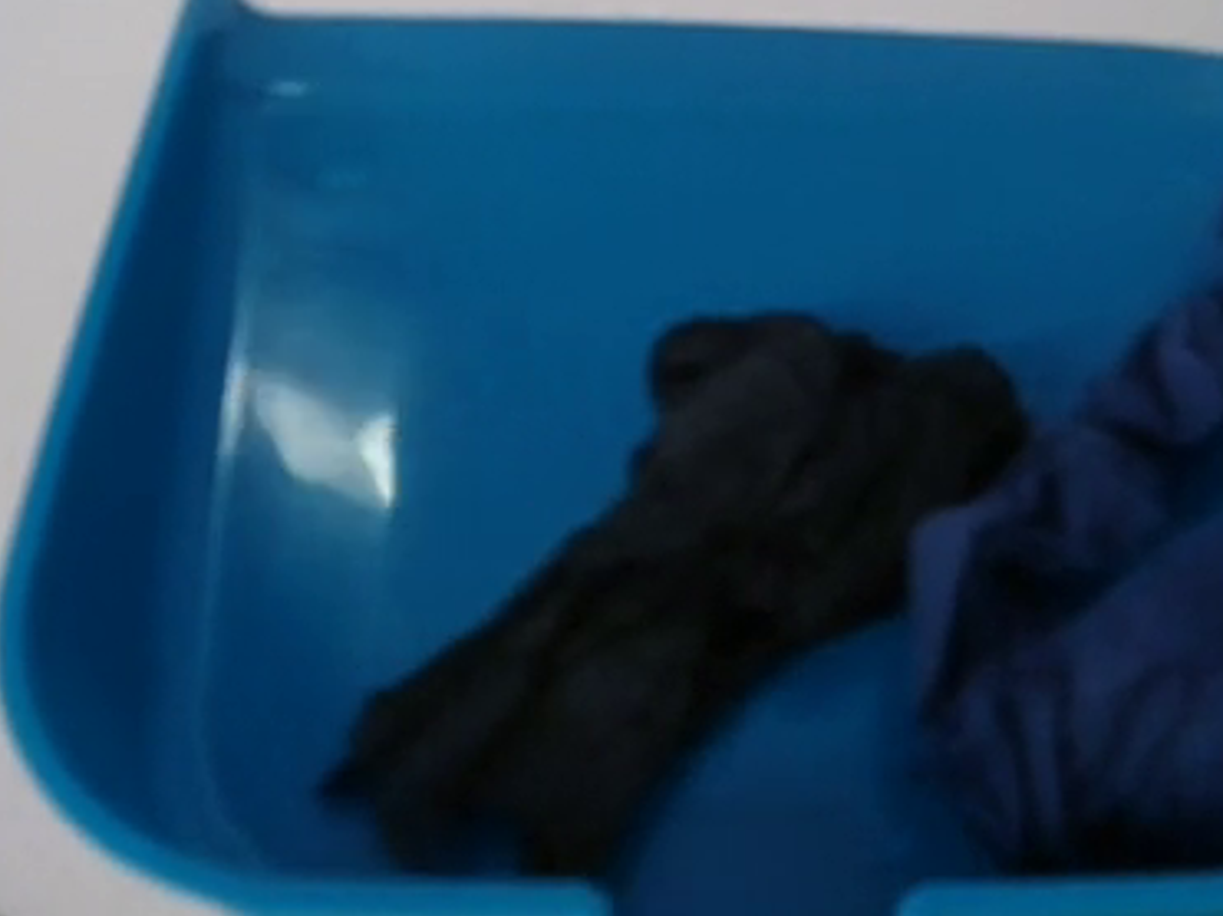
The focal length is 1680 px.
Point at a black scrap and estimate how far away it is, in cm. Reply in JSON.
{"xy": [680, 548], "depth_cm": 14.5}
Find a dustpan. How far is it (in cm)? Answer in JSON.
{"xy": [351, 380], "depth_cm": 15.7}
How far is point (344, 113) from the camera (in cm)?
16.6
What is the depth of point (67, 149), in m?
0.62
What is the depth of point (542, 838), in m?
0.13
